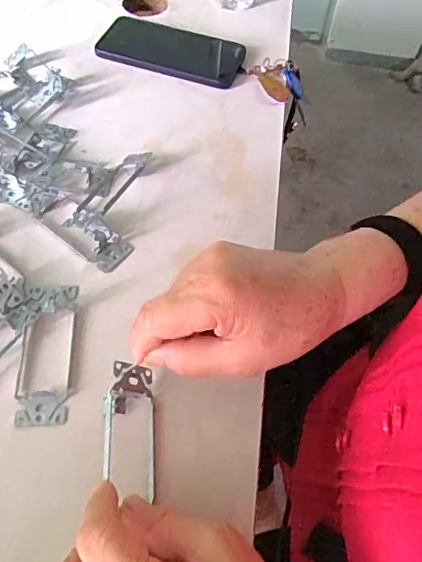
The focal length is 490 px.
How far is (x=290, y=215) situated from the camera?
131.4cm

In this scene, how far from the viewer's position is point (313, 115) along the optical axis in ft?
4.960

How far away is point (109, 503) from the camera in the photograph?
27.7 centimetres

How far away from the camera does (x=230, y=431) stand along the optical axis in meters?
0.347

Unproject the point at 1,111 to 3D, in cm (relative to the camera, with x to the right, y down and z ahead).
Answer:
(-20.7, -16.8, 46.9)

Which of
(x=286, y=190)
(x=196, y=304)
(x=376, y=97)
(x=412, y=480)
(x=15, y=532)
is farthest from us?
(x=376, y=97)

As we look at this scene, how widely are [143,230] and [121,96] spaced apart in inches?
7.16

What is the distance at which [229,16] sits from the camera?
0.589 m

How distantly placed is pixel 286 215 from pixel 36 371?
3.404 feet

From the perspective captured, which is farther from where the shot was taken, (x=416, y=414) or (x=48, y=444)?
(x=48, y=444)

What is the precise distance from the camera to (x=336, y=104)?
153.0 centimetres

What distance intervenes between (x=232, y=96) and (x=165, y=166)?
121 millimetres

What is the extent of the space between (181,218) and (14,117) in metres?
0.206

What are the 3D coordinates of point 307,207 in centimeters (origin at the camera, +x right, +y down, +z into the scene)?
(26.9, -20.7, 133.7)

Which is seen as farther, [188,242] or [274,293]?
[188,242]

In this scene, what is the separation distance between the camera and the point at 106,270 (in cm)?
40.0

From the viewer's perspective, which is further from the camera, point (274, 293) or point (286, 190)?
point (286, 190)

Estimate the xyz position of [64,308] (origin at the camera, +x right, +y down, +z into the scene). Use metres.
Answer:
(-0.114, 0.020, 0.382)

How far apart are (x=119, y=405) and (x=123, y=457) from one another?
0.110 feet

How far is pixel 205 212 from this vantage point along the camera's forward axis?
16.96 inches

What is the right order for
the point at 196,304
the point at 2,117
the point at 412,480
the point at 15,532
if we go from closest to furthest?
the point at 412,480, the point at 196,304, the point at 15,532, the point at 2,117

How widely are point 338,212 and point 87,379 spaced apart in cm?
111.1

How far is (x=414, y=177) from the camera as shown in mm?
1409
